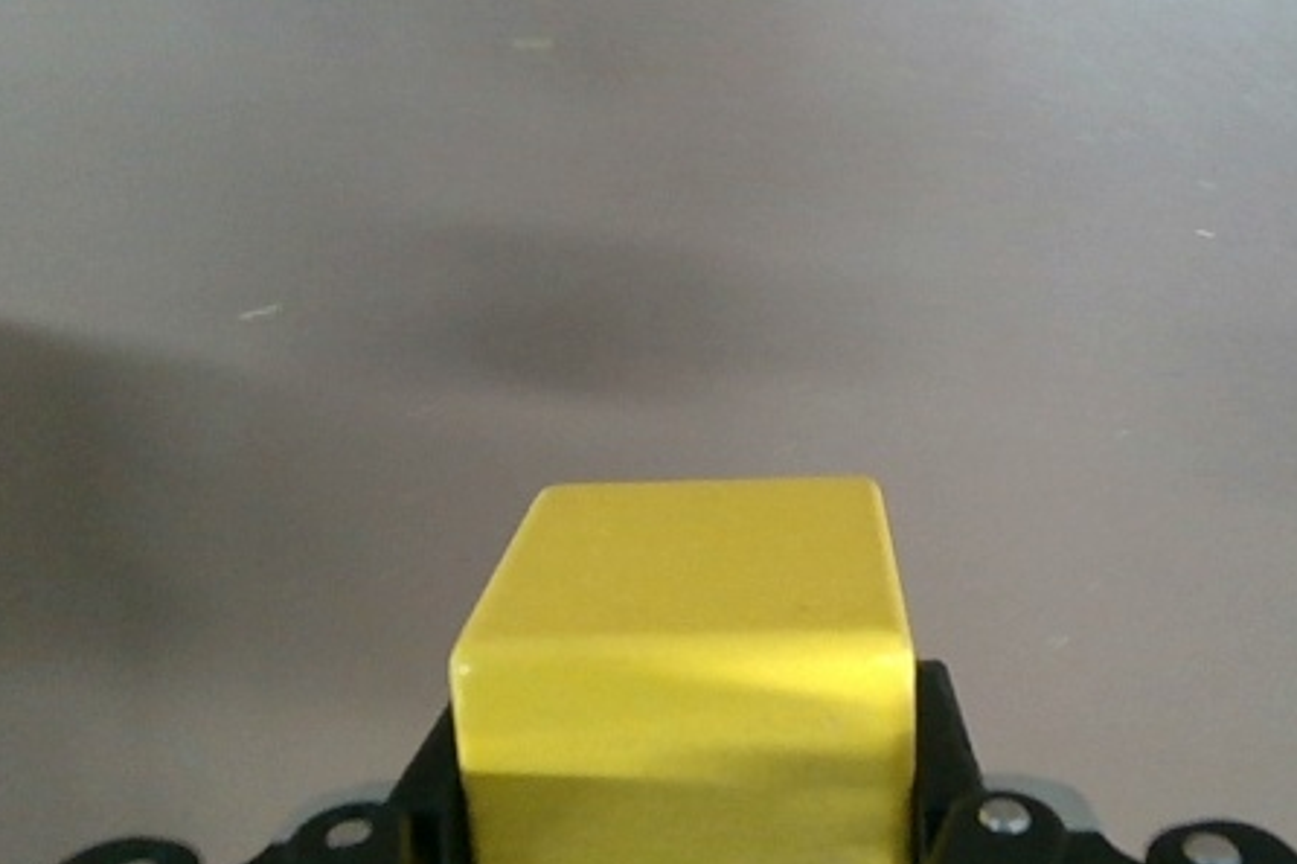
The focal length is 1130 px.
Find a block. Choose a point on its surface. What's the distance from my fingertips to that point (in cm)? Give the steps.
Where the fingertips would meet: at (706, 714), depth ≈ 16.4 cm
Block: at (687, 661), depth ≈ 11.7 cm
Forward = object depth - fingertip depth = 11.7 - 16.4 = -4.7 cm
Right of the fingertips ≈ 0.1 cm
Down from the fingertips ≈ -2.3 cm
Total distance = sqrt(forward^2 + right^2 + down^2) = sqrt((-4.7)^2 + 0.1^2 + (-2.3)^2) = 5.2 cm
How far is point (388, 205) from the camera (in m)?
0.358
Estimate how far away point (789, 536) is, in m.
0.143
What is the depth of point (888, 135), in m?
0.338
